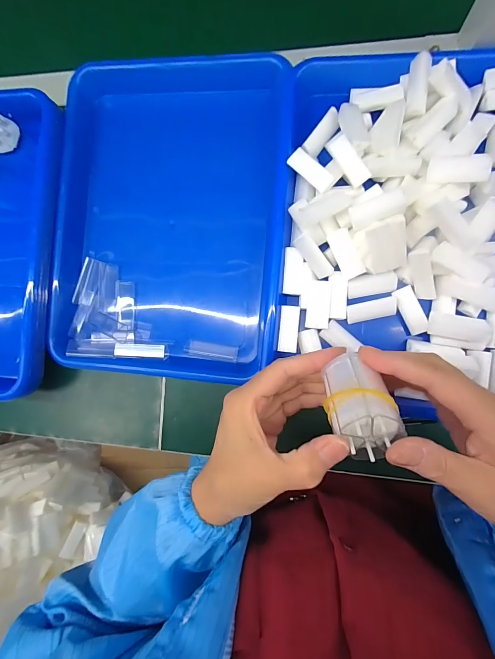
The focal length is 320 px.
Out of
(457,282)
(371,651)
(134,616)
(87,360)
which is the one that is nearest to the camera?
(371,651)

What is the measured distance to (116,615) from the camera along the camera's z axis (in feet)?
0.79

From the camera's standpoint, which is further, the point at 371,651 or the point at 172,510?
the point at 172,510

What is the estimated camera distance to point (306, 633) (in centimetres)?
17.8

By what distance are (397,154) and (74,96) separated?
0.34 meters

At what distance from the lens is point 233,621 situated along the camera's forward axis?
0.615ft

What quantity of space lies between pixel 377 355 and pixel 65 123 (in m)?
0.40

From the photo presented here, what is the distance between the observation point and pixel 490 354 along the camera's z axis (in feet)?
0.94

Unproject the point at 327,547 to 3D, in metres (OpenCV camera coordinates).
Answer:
(0.057, 0.155, 0.227)

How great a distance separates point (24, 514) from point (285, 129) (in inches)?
22.49

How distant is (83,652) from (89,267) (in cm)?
32.4

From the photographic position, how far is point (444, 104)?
0.28 metres

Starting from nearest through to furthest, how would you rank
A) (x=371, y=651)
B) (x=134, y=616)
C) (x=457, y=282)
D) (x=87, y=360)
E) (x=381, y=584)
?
(x=371, y=651) < (x=381, y=584) < (x=134, y=616) < (x=457, y=282) < (x=87, y=360)

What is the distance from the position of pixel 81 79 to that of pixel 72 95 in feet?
0.07

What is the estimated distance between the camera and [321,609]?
190mm

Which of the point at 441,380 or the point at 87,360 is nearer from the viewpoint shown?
the point at 441,380

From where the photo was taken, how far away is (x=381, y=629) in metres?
0.19

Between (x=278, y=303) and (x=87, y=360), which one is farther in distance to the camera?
(x=87, y=360)

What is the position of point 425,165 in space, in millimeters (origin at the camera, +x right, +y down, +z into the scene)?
(156, -144, 279)

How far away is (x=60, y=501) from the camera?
0.45 meters

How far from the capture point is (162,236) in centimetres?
36.8

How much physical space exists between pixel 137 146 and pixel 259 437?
13.87 inches

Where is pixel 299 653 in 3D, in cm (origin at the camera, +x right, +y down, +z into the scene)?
(2.7, 17.2, 16.9)
